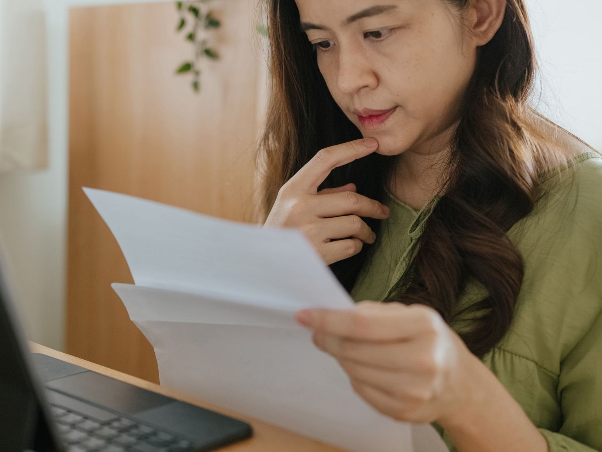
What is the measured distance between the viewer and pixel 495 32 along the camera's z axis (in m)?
0.96

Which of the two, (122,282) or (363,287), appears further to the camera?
(122,282)

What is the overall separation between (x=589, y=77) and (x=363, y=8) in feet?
9.18

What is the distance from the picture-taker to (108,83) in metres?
1.95

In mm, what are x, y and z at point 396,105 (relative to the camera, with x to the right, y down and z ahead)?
(111, -140, 961)

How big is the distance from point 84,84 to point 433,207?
4.17 ft

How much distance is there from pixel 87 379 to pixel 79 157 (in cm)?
138

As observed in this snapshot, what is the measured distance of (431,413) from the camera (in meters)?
0.61

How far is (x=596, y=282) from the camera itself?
0.83m

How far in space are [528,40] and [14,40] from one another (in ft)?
4.24

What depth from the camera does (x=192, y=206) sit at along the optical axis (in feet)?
6.06

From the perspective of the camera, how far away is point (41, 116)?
1.92 metres

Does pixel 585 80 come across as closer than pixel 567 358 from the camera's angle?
No

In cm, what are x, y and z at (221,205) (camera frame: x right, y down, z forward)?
(-18, -5, 180)

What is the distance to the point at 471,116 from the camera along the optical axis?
974 mm

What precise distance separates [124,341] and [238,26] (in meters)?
0.81

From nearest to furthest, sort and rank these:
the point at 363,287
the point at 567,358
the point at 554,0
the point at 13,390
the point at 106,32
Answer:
1. the point at 13,390
2. the point at 567,358
3. the point at 363,287
4. the point at 106,32
5. the point at 554,0

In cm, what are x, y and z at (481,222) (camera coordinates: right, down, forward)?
(20, 0, 92)

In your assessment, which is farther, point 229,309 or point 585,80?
point 585,80

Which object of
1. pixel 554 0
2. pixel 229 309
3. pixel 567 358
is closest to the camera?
pixel 229 309

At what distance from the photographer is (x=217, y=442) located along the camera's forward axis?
2.01 feet

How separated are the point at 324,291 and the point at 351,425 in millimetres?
172

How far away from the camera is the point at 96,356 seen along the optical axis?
2074 mm
